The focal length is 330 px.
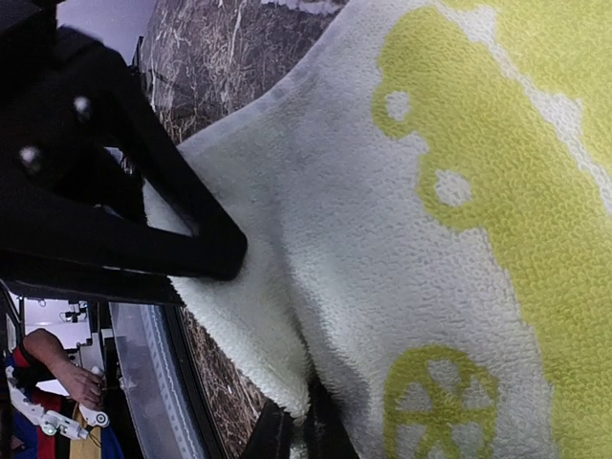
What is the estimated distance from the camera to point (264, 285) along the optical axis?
9.3 centimetres

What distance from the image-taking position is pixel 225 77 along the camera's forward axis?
16.7cm

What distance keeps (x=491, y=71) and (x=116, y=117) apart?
9.7 cm

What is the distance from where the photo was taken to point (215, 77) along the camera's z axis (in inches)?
7.00

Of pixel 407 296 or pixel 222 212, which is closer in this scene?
pixel 407 296

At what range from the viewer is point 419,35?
0.199 feet

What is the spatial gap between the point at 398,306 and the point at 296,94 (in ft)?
0.23

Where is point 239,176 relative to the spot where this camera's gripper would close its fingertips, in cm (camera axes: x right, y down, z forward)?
(-2.0, -7.0, 1.4)

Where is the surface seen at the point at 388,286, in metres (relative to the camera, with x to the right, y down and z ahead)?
(0.021, 0.013, 0.072)

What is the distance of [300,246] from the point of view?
3.71 inches

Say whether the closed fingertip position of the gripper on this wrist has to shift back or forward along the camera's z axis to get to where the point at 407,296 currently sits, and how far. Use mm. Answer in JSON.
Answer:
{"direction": "back", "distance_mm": 26}

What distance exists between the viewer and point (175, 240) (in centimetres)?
8.3

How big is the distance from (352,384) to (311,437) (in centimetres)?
1.7

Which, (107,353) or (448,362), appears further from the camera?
(107,353)

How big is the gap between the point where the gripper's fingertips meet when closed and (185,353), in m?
0.16

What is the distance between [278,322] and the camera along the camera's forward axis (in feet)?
0.28

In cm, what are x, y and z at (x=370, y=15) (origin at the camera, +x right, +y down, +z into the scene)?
(1.9, -5.6, 7.1)

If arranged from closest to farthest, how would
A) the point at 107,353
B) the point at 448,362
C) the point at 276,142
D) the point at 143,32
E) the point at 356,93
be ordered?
1. the point at 448,362
2. the point at 356,93
3. the point at 276,142
4. the point at 143,32
5. the point at 107,353

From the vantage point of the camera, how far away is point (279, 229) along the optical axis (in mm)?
99

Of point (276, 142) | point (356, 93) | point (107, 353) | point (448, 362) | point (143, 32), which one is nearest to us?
point (448, 362)

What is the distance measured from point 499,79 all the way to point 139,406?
56.7 centimetres

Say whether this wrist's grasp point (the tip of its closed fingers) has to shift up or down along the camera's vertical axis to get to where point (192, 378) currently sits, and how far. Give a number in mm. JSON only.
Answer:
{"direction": "down", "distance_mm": 56}

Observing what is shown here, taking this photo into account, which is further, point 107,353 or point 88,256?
point 107,353

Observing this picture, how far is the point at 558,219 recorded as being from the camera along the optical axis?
0.04 meters

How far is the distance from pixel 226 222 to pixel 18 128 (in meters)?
0.06

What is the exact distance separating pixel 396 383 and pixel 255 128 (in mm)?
89

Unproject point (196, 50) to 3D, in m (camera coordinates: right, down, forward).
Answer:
(-0.074, -0.133, 0.210)
